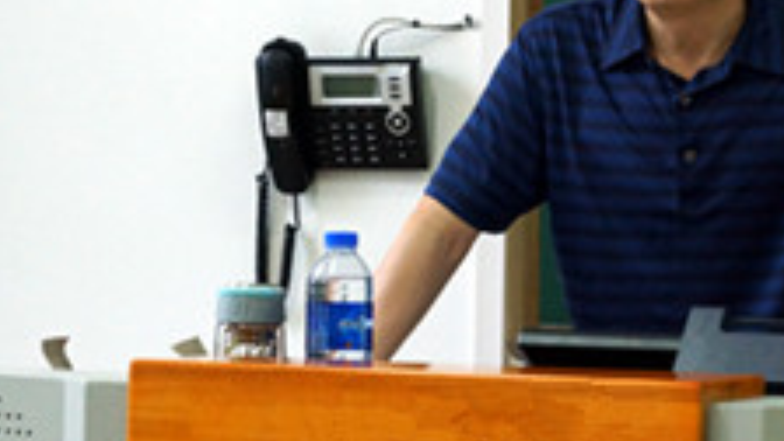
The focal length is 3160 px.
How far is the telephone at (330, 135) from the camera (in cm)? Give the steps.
Edge pixels: (284, 37), (284, 287)
True size across the line of sight ≈ 30.0 cm
Size in pixels = 287 - 37 = 250 px
Depth = focal length × true size / size in pixels = 3160 × 30.0 / 250 = 379.2 cm
